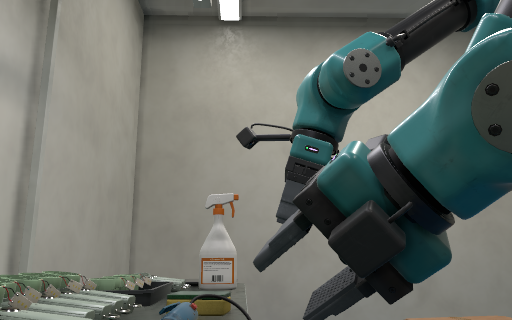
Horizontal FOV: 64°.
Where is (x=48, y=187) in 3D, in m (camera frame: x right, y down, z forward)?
(-0.827, 0.110, 1.633)

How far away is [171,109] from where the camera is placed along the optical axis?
3.064 meters

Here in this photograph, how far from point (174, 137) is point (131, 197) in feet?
1.734

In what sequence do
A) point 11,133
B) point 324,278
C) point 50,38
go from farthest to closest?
1. point 324,278
2. point 50,38
3. point 11,133

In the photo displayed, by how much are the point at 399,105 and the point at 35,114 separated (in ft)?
8.245

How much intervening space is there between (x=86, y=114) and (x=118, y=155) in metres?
0.563

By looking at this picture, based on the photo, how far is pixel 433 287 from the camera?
2.833 m

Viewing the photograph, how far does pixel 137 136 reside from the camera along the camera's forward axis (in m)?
3.008

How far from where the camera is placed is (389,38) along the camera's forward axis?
510mm

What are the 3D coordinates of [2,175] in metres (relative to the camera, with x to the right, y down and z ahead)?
(-0.816, 0.050, 1.319)

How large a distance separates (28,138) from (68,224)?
49.9cm

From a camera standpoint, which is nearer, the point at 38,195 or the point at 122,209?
the point at 38,195

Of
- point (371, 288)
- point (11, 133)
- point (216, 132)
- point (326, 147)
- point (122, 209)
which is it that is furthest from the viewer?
point (216, 132)

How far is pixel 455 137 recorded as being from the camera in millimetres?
226

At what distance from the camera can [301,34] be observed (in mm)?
3242

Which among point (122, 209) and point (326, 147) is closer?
point (326, 147)

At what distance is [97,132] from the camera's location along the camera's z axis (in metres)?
2.188

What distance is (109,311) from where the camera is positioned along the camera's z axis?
567 mm

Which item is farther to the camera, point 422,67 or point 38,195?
point 422,67

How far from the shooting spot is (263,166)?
298.8 centimetres

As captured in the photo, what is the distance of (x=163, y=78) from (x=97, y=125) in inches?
40.84

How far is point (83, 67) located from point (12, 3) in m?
0.622

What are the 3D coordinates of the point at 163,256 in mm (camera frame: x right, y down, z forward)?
(-637, 664, 2820)
